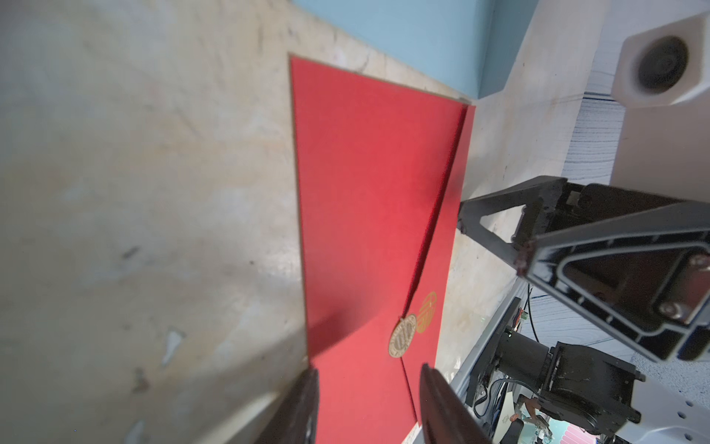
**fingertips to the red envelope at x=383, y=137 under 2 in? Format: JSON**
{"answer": false}

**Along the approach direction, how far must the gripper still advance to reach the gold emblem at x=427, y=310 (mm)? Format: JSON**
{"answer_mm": 56}

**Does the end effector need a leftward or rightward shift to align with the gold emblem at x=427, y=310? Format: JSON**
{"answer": "right"}

